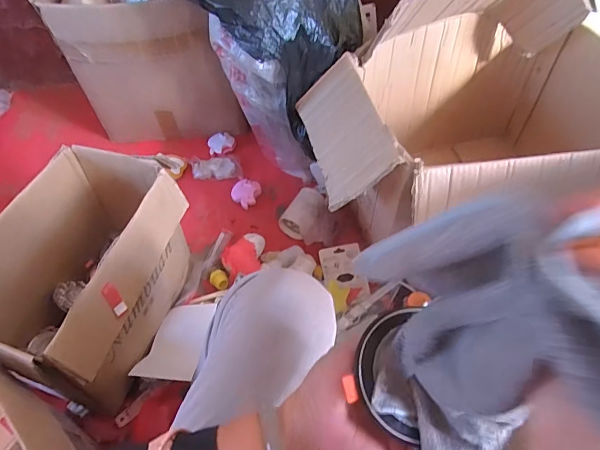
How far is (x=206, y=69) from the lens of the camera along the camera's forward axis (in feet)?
3.333

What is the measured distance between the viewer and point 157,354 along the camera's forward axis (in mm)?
806

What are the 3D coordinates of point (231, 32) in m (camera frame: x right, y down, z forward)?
(-0.122, -0.339, 0.736)

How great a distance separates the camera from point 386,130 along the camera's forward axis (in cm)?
69.8

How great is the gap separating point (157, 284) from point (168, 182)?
20.1 centimetres

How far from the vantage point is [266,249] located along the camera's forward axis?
39.14 inches

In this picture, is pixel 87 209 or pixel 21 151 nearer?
pixel 87 209

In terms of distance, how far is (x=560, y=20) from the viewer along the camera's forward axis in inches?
33.46

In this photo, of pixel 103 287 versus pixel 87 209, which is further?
pixel 87 209

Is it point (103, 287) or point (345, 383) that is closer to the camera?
point (345, 383)

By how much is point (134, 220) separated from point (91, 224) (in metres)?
0.248

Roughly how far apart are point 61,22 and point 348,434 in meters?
0.947

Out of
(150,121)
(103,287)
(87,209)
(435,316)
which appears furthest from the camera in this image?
(150,121)

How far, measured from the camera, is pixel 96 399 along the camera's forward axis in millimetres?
665

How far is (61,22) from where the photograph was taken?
0.841 metres

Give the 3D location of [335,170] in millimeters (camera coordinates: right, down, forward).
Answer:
(62, -98, 765)

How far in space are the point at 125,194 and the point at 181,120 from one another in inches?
13.62

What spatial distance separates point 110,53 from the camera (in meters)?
0.914

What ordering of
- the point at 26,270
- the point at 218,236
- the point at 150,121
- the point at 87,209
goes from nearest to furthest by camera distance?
the point at 26,270
the point at 87,209
the point at 218,236
the point at 150,121

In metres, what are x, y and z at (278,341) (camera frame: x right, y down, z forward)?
(-0.023, 0.116, 0.418)

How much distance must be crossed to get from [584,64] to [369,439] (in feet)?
3.042

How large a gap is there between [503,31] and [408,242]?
3.062 ft

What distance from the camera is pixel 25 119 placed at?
1.273 metres
